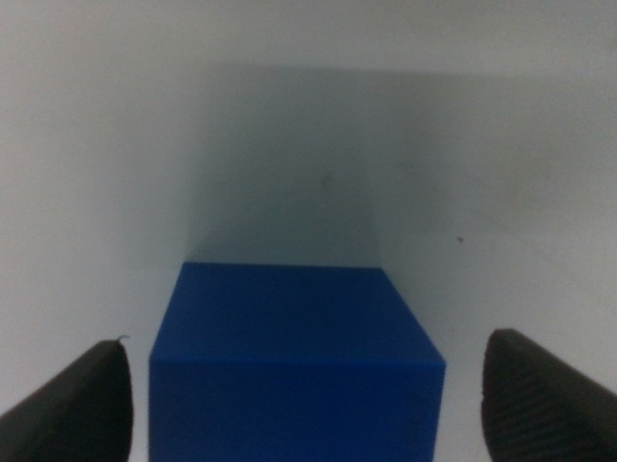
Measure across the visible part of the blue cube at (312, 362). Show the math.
Physical span ~ 5.5 cm
Endpoints: (149, 362), (444, 362)
Span in pixels = 444 - 149 = 295 px
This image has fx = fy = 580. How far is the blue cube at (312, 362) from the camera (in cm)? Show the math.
Depth = focal length * physical span / span in pixels = 580 * 5.5 / 295 = 10.8 cm
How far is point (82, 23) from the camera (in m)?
0.129
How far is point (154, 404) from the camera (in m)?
0.106
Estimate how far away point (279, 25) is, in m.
0.133
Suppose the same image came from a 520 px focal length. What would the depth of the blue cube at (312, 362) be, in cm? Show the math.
Depth = focal length * physical span / span in pixels = 520 * 5.5 / 295 = 9.7 cm
